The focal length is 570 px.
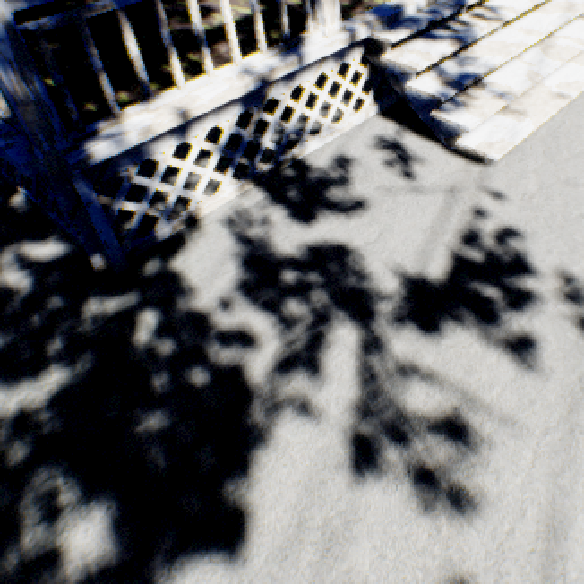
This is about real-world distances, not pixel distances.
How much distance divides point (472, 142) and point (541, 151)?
2.37 feet

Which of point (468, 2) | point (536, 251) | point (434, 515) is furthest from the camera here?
point (468, 2)

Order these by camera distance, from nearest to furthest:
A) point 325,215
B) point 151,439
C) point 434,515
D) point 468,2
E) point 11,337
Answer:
point 434,515 < point 151,439 < point 11,337 < point 325,215 < point 468,2

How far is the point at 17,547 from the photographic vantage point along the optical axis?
3431 mm

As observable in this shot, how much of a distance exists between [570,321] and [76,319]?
11.3ft

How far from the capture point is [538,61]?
548 centimetres

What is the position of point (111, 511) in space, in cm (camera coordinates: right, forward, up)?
(-89, 345, -111)

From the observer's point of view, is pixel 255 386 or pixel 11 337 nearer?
pixel 255 386

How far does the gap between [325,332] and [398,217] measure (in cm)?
129

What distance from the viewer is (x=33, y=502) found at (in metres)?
3.58

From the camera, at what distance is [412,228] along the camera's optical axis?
180 inches

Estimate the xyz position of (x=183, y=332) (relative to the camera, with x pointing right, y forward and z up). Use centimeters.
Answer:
(-70, 423, -24)

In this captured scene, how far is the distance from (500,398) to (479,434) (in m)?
0.28

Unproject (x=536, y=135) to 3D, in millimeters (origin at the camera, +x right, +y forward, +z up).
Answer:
(2425, 5215, 1550)

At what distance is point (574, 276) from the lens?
12.9ft

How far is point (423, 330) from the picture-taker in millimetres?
3859

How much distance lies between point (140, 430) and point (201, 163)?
9.22 feet

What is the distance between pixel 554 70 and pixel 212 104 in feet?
12.7

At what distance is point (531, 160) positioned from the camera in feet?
16.2

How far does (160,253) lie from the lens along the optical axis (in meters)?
4.85

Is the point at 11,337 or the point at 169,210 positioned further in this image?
the point at 169,210

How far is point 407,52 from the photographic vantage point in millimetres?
5113

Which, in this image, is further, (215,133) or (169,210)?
(215,133)
